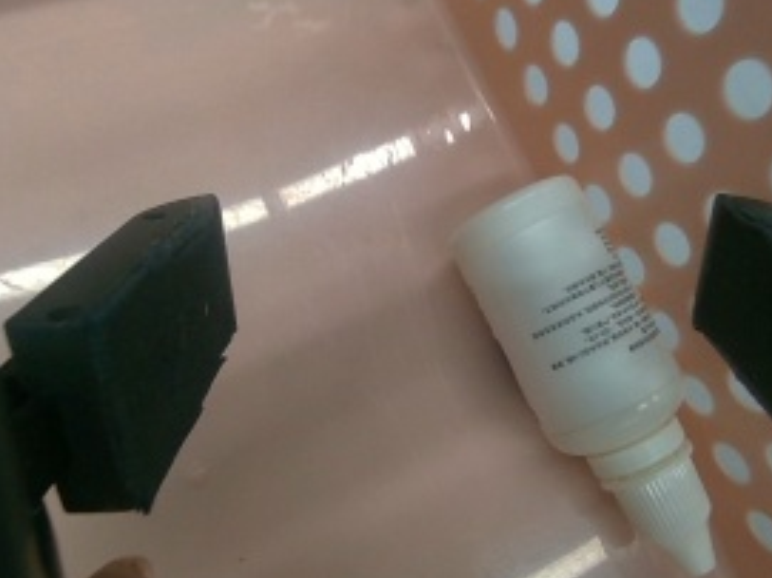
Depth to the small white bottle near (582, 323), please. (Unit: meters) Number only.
0.117
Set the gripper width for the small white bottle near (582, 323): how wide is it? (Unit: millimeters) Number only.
28
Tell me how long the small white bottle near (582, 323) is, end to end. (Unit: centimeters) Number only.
8.3
